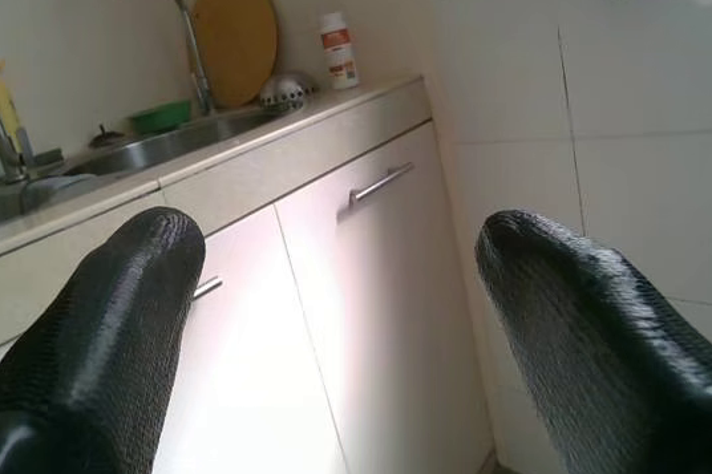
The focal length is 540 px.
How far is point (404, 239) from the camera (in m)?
0.872
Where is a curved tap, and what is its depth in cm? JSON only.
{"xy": [194, 44], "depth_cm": 115.8}
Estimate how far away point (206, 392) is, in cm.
61.2
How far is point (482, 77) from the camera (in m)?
0.836
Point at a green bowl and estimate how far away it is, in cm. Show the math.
Pixel: (158, 116)
Endpoints: (130, 129), (190, 109)
Size in the image = √((190 − 130)² + (129 − 109)²) = 63 px
True size ≈ 13.0 cm
Depth = focal length × true size / size in the image = 540 × 13.0 / 63 = 111.4 cm
